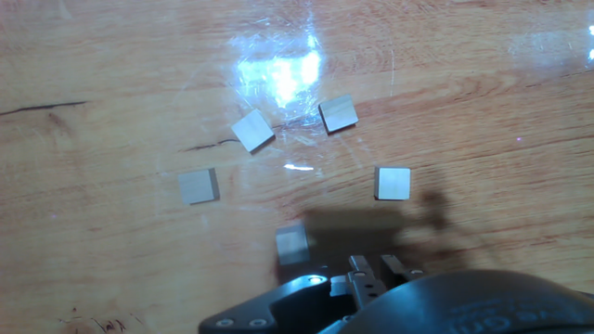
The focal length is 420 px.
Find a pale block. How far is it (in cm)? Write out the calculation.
Location: (393, 176)
Edge pixels: (375, 183), (409, 183)
Apparent size = 409 − 375 = 34 px
Actual size ≈ 3.2 cm
Distance = focal length × actual size / apparent size = 420 × 3.2 / 34 = 39.5 cm
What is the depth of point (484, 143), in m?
0.43
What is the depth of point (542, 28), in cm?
42.0
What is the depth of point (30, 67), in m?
0.41
